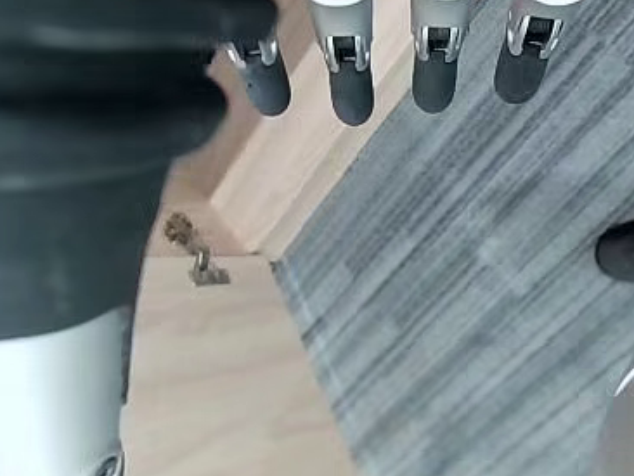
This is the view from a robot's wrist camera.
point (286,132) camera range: 28 inches
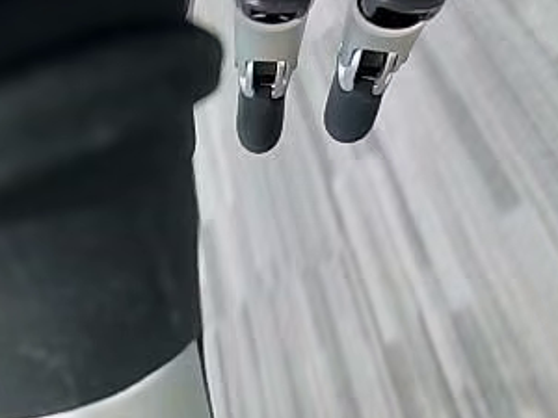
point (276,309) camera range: 37 inches
